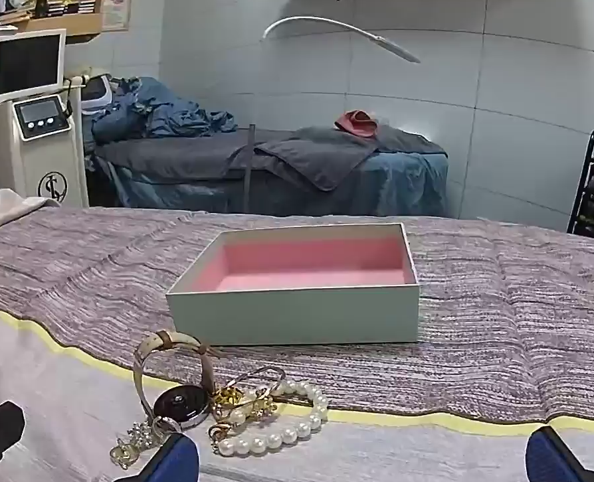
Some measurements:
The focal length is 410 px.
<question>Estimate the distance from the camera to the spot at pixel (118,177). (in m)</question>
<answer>About 1.720 meters.</answer>
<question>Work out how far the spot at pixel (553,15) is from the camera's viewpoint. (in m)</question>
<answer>About 1.032 meters.</answer>
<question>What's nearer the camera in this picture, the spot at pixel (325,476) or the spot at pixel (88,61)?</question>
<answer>The spot at pixel (325,476).</answer>
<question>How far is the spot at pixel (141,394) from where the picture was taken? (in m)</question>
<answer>About 0.238 meters.</answer>
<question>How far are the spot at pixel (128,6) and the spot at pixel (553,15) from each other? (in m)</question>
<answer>About 2.628 meters.</answer>
